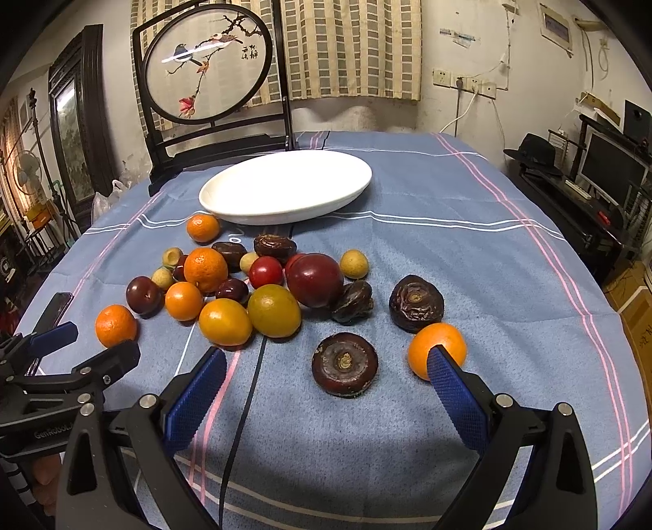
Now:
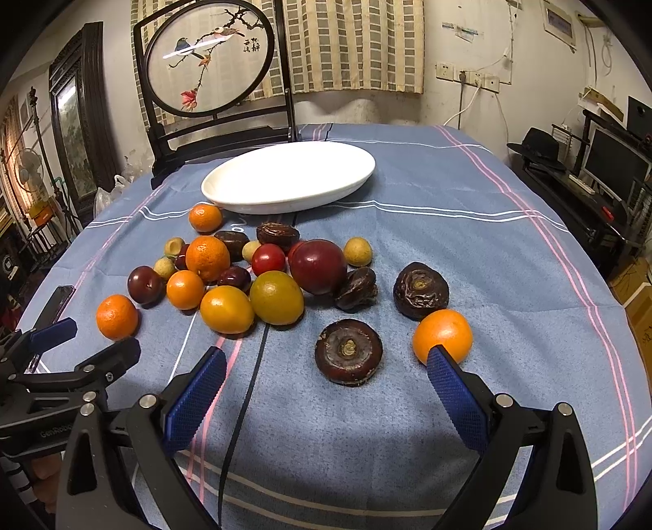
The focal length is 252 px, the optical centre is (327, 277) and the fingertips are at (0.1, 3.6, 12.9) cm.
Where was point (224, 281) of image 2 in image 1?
[222, 293]
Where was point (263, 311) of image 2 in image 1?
[261, 324]
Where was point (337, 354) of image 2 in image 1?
[333, 367]
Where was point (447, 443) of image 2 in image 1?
[441, 452]
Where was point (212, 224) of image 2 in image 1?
[209, 234]
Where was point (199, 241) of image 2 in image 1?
[197, 253]
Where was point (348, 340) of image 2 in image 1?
[344, 353]
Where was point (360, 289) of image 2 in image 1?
[356, 303]
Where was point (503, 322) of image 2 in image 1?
[498, 333]
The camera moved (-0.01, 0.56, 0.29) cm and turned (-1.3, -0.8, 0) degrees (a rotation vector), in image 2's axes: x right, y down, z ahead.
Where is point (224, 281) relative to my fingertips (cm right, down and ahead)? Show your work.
In image 1: (222, 293)
Lens distortion: small
Corrected for the turn = (222, 293) rotated by (1.3, 0.8, 0) degrees = (226, 287)
Disparity in y = 287 - 281 = 6 px, too small to triangulate
Depth by eye: about 19.3 cm
Right of the camera: about -8.4 cm
Down from the camera: about 0.3 cm
Offset = (right, down, depth) - fingertips = (-8.4, 0.3, 19.3) - (0.1, 3.6, 12.9) = (-8.5, -3.3, 6.4) cm
Would the fingertips close on that exact spot? no
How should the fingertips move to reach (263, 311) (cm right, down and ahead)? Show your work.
In image 1: (261, 324)
Lens distortion: small
Corrected for the turn = (261, 324) rotated by (1.3, 0.8, 0) degrees = (265, 318)
Disparity in y = 318 - 311 = 7 px, too small to triangulate
Depth by eye: about 17.0 cm
Right of the camera = (x - centre x) * depth / focal length = (263 - 327) * 17.0 / 252 = -4.3 cm
Down from the camera = (y - centre y) * depth / focal length = (311 - 277) * 17.0 / 252 = 2.3 cm
Offset = (right, down, depth) - fingertips = (-4.3, 2.3, 17.0) - (0.1, 3.6, 12.9) = (-4.4, -1.3, 4.1) cm
Would the fingertips close on that exact spot? no
